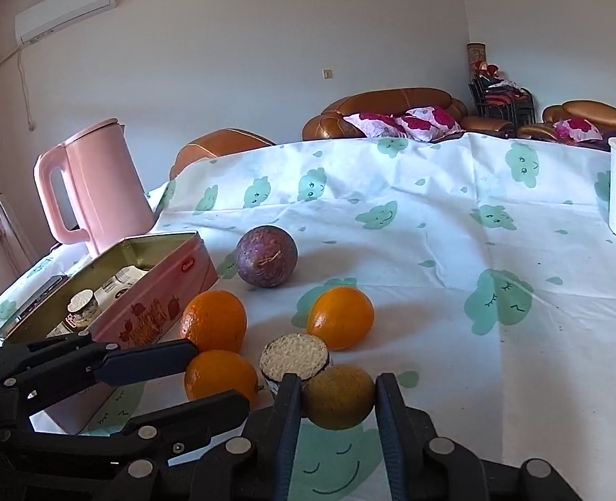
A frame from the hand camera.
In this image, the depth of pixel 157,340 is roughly 23.3 cm.
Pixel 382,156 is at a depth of 41.7 cm.
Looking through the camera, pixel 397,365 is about 16.3 cm away.
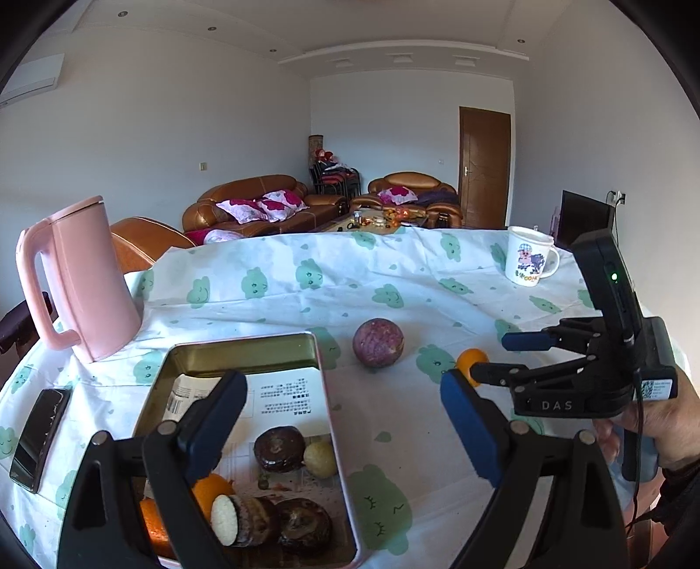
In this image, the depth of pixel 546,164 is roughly 224.5 cm.
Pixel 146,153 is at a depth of 169.3 cm.
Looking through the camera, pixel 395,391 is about 23.6 cm away.
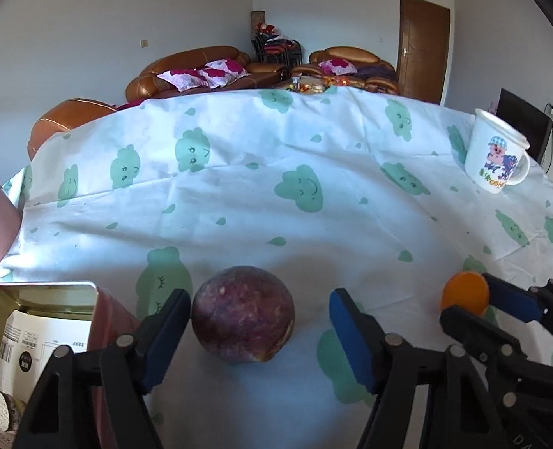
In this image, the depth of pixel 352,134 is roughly 27.6 cm.
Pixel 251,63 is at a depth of 295.4 cm.
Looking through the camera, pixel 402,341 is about 7.0 cm away.
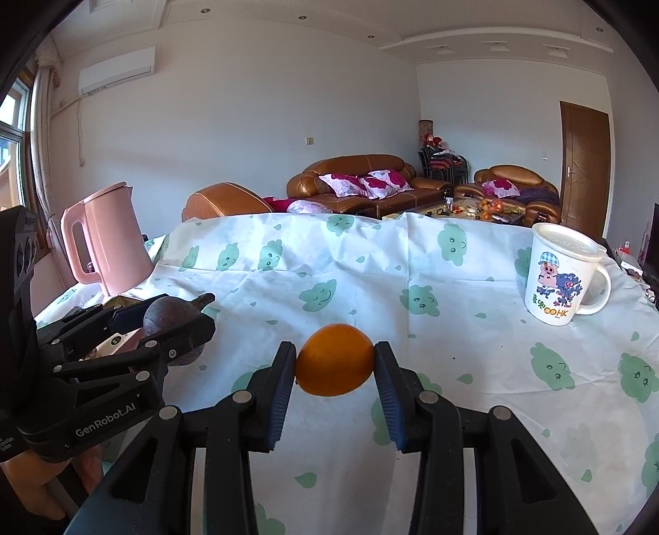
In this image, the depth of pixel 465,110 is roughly 304.5 cm.
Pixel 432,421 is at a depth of 6.2 cm.
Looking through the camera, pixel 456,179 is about 341.6 cm away.
